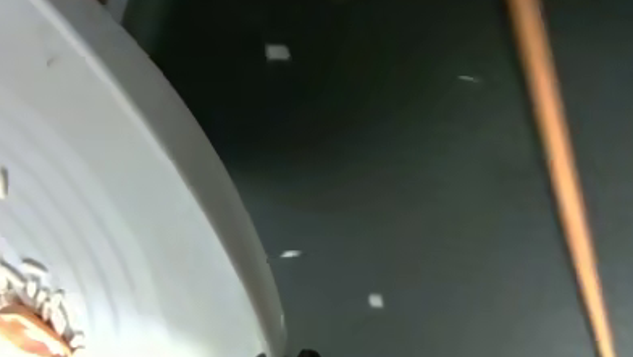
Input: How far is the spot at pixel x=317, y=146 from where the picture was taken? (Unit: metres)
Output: 0.227 m
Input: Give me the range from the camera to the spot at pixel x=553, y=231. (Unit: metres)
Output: 0.228 m
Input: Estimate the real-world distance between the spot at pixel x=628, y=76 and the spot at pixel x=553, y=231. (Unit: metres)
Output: 0.068 m
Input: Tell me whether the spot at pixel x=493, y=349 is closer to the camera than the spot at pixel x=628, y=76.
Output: No
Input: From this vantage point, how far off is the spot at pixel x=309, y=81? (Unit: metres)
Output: 0.221 m
